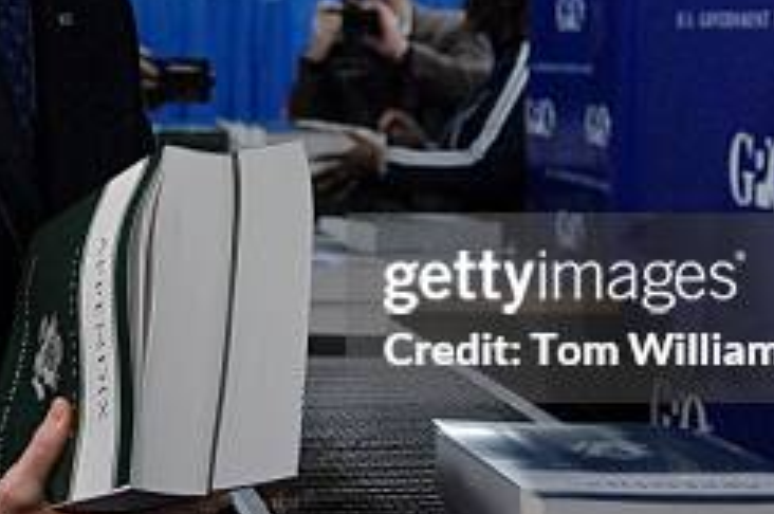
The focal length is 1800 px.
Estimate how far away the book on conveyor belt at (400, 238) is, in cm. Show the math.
Edges: (317, 235), (505, 235)
True size ≈ 27.2 cm
Size in the image = 505 − 317 = 188 px
Distance = focal length × true size ÷ size in the image = 1800 × 27.2 ÷ 188 = 260.4 cm
